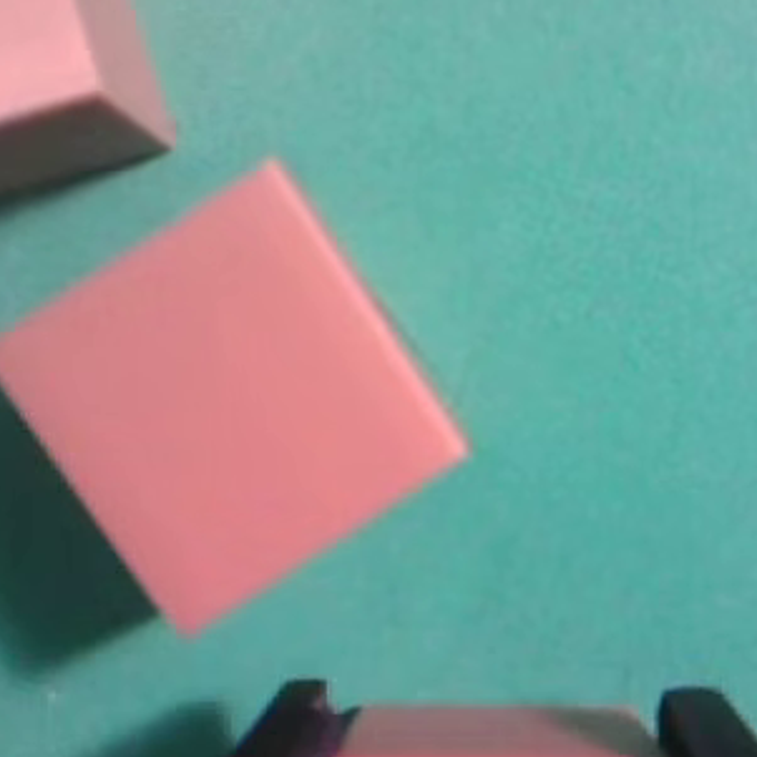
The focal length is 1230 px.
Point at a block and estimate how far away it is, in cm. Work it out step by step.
Pixel: (222, 391)
Edges: (129, 255), (323, 549)
Apparent span = √((323 - 129)² + (549 - 255)²) = 352 px
Actual span ≈ 2.9 cm
Distance from the camera = focal length · actual span / apparent span = 1230 · 2.9 / 352 = 10.1 cm
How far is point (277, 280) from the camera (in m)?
0.103
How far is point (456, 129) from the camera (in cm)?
13.2
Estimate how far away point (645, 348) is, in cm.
13.5
